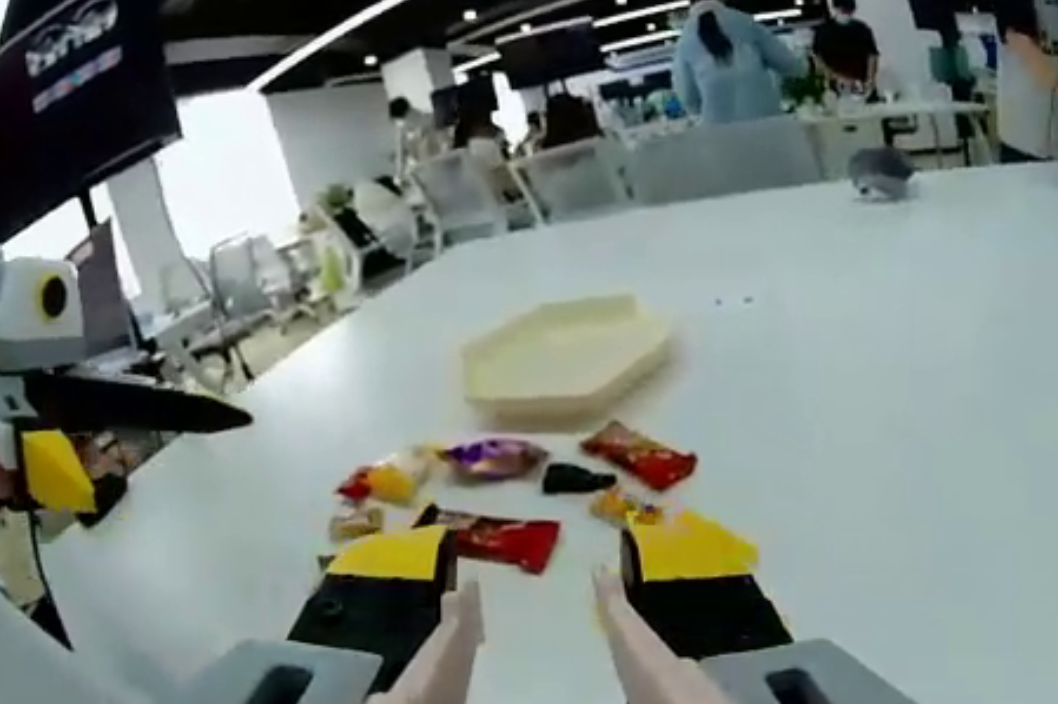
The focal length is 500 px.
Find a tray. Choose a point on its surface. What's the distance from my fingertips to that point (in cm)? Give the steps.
Where the fingertips would meet: at (582, 502), depth ≈ 12.8 cm
Tray: at (557, 363), depth ≈ 49.6 cm
Ahead = object depth − fingertip depth = 49.6 − 12.8 = 36.8 cm
Right of the fingertips ≈ 0.5 cm
Down from the fingertips ≈ 1.0 cm
Straight-line distance = √(ahead² + right² + down²) = √(36.8² + 0.5² + 1.0²) = 36.8 cm
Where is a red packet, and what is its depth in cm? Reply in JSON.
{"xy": [660, 467], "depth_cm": 30.1}
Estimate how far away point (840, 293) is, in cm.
46.3
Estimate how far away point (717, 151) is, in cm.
111.2
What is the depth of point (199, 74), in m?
3.948
